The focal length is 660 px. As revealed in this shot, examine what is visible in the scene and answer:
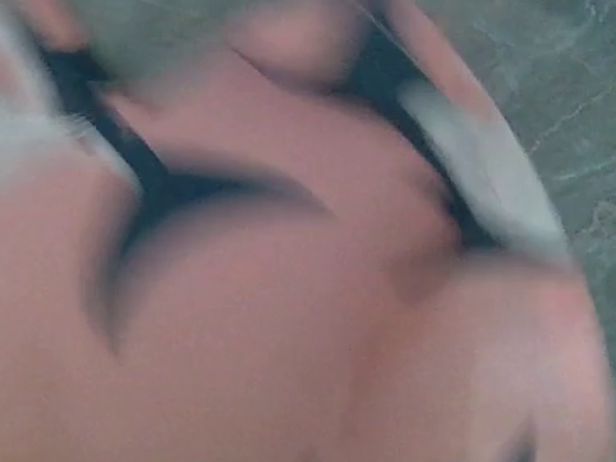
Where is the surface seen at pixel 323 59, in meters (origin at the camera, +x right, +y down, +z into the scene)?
(0.004, -0.050, 0.195)

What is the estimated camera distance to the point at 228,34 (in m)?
0.202

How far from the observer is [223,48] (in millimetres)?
203

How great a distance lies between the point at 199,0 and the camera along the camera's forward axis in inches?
7.94

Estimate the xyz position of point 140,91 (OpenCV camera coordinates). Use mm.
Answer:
(-54, -45, 209)

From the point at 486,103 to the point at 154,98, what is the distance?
0.100 m

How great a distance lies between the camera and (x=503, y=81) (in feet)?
0.638

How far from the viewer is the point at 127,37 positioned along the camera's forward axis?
20.7 centimetres

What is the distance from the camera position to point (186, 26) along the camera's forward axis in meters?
0.204

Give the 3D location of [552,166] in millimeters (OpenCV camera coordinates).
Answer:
(69, -18, 197)

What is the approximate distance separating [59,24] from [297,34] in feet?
0.257

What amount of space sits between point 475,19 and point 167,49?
9.2 centimetres

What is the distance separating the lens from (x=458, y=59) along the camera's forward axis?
195 millimetres

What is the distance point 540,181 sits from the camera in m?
0.198

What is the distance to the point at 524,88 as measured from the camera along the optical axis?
7.64 inches
